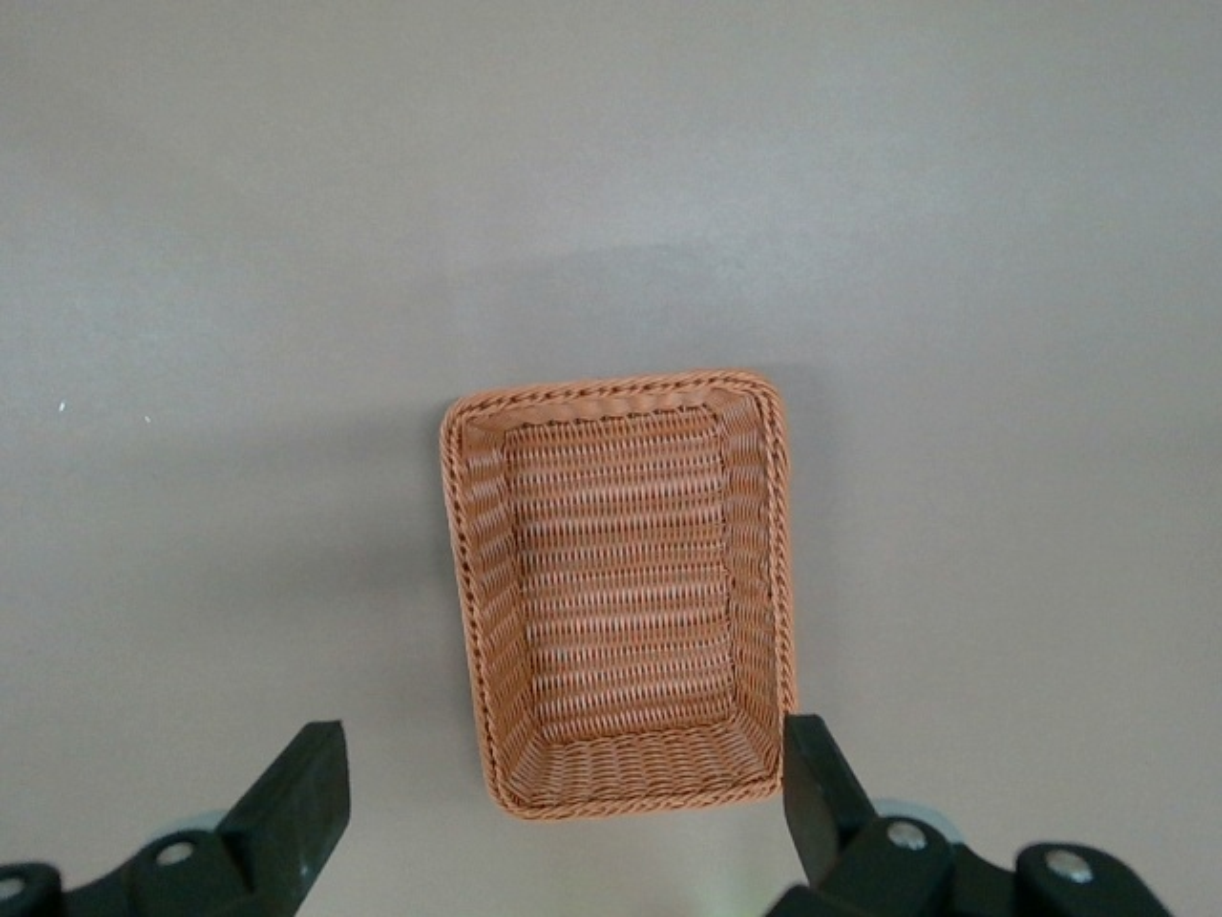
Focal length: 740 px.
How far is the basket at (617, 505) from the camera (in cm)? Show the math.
Actual span ≈ 33.4 cm
Edges: (607, 381), (647, 811)
Apparent span = √((647 − 607)² + (811 − 381)²) = 432 px
Distance = focal length × actual span ÷ apparent span = 740 × 33.4 ÷ 432 = 57.2 cm
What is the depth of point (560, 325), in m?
0.557
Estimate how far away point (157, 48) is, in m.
0.517
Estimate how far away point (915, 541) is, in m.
0.594
